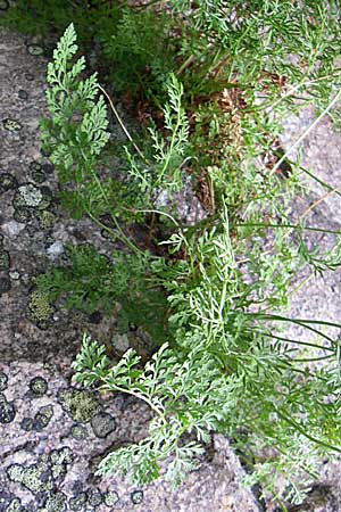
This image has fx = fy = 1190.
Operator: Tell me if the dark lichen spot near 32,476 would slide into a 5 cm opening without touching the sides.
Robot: yep
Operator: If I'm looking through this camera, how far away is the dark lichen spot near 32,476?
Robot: 65.9 cm
